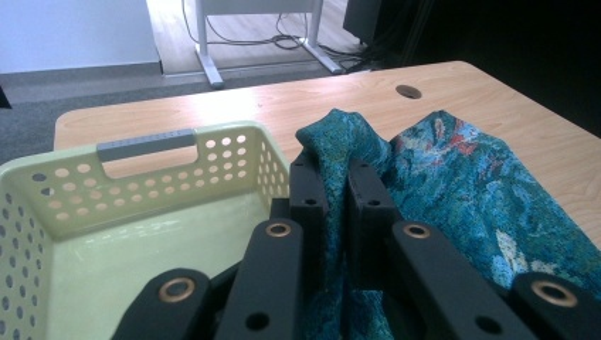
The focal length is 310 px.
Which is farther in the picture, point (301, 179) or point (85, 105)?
point (85, 105)

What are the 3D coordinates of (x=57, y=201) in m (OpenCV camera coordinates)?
(-0.203, 0.027, 0.256)

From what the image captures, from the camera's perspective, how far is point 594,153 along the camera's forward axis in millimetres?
492

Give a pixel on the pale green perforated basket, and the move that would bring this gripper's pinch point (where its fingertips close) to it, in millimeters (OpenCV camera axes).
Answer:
[43,213], offset (-224, 30, 141)

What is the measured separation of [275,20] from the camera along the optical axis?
2.459 m

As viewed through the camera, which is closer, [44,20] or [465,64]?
[465,64]

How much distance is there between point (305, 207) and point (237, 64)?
1935 millimetres

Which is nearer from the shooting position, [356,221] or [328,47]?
[356,221]

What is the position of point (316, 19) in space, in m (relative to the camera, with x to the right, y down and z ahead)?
(0.118, -0.986, 2.004)

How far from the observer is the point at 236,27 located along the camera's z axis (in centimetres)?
225.7

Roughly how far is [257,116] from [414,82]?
1.102ft

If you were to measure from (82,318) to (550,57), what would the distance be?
1.521 meters

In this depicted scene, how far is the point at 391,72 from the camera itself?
2.022 feet

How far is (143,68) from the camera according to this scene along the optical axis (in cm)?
161.3

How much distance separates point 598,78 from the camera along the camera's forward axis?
100.2 cm

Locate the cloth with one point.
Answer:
(454, 184)

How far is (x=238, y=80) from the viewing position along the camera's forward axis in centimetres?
172.9

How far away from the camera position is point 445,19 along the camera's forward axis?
4.892ft

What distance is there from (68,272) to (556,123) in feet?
2.427
